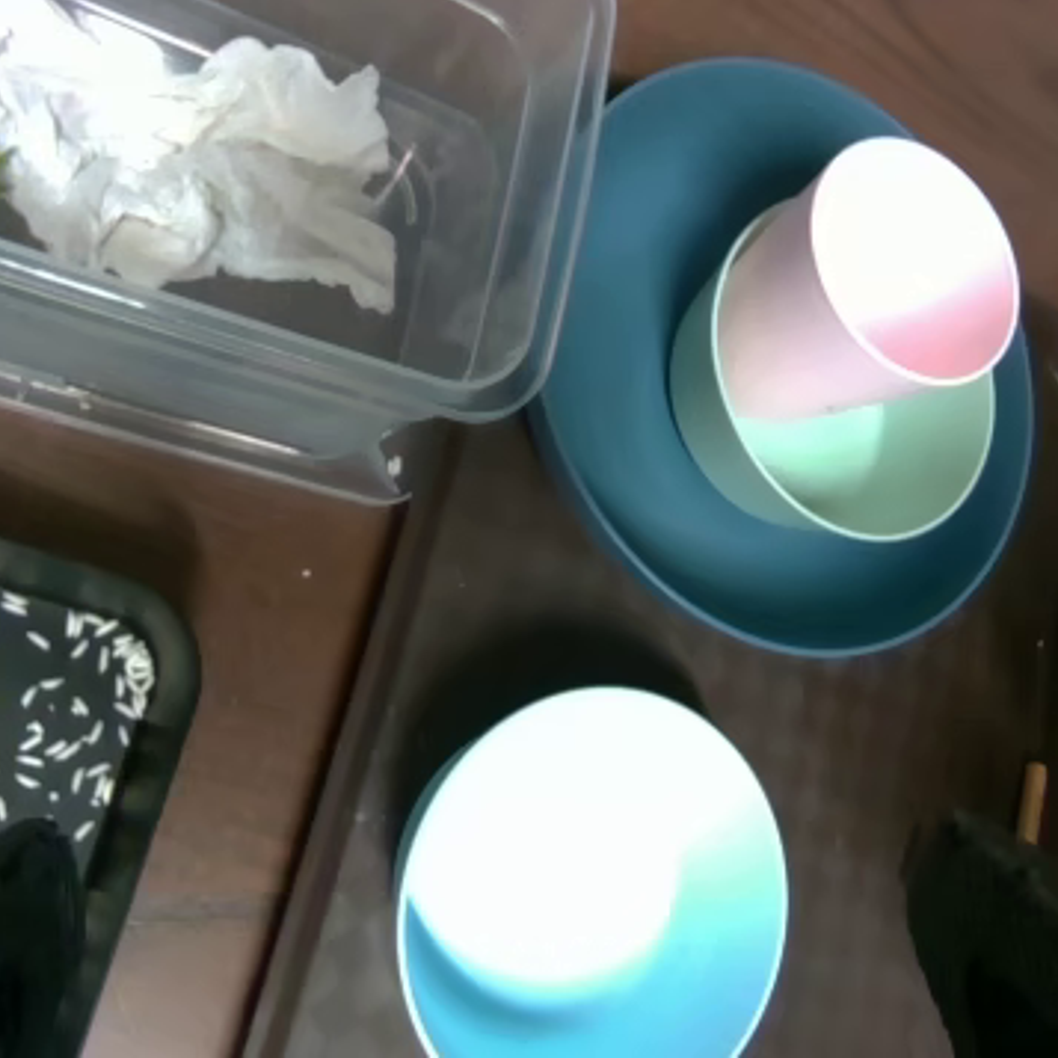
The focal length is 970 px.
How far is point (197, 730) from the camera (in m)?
0.28
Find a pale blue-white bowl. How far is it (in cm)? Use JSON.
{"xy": [594, 881], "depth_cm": 30.9}
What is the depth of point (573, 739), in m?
0.30
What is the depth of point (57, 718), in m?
0.26
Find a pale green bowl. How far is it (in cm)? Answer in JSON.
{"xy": [866, 475], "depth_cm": 34.7}
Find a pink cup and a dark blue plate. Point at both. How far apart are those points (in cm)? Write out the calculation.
Pink cup: at (872, 297), depth ≈ 30.9 cm
Dark blue plate: at (721, 137), depth ≈ 34.2 cm
Gap across the image ≈ 7.7 cm
Depth gap = 34.2 - 30.9 = 3.3 cm
Total distance = √(gap across the image² + depth gap²) = √(7.7² + 3.3²) = 8.4 cm
